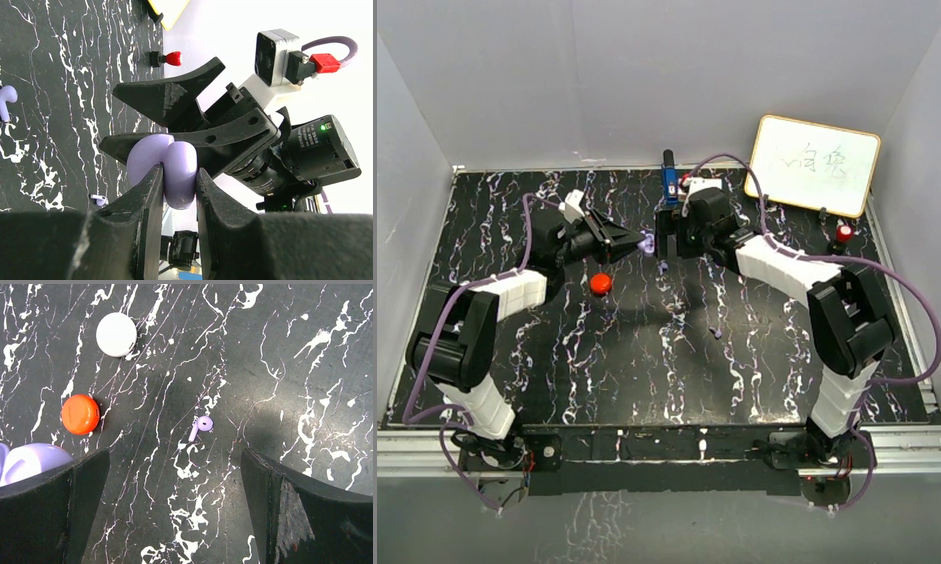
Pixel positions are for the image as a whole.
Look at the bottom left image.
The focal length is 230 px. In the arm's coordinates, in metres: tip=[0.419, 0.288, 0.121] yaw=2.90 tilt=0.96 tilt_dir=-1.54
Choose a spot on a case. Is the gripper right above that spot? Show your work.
Case: at (29, 462)
Going straight down, the gripper lands at: (211, 444)
Error right in the picture ≈ -0.038 m
Error up in the picture ≈ 0.000 m
Picture right, in the arm's axes = (cos(yaw), sin(yaw)) = (cos(2.90), sin(2.90)) = (-0.971, 0.239)
Picture up, in the arm's axes = (-sin(yaw), cos(yaw)) = (-0.239, -0.971)
Move = error right · picture right + error up · picture up = -0.038 · (-0.971, 0.239) + 0.000 · (-0.239, -0.971) = (0.037, -0.009) m
Goal = tip + move = (0.419, 0.288) + (0.037, -0.009) = (0.456, 0.279) m
Distance to move = √(0.037² + (-0.009)²) = 0.038 m
Lined up (within 0.02 m)? 0.038 ≥ 0.02, so no
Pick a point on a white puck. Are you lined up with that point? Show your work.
White puck: at (116, 335)
Going straight down, the gripper lands at: (211, 444)
Error right in the picture ≈ -0.102 m
Error up in the picture ≈ 0.123 m
Picture right, in the arm's axes = (cos(yaw), sin(yaw)) = (cos(2.90), sin(2.90)) = (-0.971, 0.239)
Picture up, in the arm's axes = (-sin(yaw), cos(yaw)) = (-0.239, -0.971)
Move = error right · picture right + error up · picture up = -0.102 · (-0.971, 0.239) + 0.123 · (-0.239, -0.971) = (0.070, -0.144) m
Goal = tip + move = (0.419, 0.288) + (0.070, -0.144) = (0.489, 0.144) m
Distance to move = √(0.070² + (-0.144)²) = 0.160 m
Lined up (within 0.02 m)? 0.160 ≥ 0.02, so no
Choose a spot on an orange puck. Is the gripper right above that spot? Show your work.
Orange puck: at (80, 413)
Going straight down, the gripper lands at: (211, 444)
Error right in the picture ≈ -0.154 m
Error up in the picture ≈ 0.035 m
Picture right, in the arm's axes = (cos(yaw), sin(yaw)) = (cos(2.90), sin(2.90)) = (-0.971, 0.239)
Picture up, in the arm's axes = (-sin(yaw), cos(yaw)) = (-0.239, -0.971)
Move = error right · picture right + error up · picture up = -0.154 · (-0.971, 0.239) + 0.035 · (-0.239, -0.971) = (0.141, -0.071) m
Goal = tip + move = (0.419, 0.288) + (0.141, -0.071) = (0.560, 0.217) m
Distance to move = √(0.141² + (-0.071)²) = 0.158 m
Lined up (within 0.02 m)? 0.158 ≥ 0.02, so no
